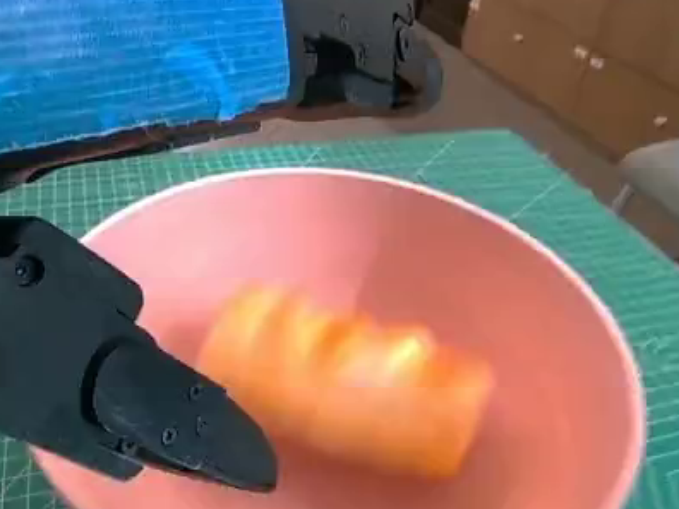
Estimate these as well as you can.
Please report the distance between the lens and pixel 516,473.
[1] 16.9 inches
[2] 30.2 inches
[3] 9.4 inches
[3] 9.4 inches

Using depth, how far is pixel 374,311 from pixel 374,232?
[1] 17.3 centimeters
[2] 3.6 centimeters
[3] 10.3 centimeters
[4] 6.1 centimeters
[2] 3.6 centimeters

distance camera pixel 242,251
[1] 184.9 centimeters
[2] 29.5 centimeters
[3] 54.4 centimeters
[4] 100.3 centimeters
[2] 29.5 centimeters

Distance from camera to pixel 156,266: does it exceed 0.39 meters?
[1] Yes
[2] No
[2] No

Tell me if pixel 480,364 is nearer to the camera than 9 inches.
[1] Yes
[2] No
[2] No

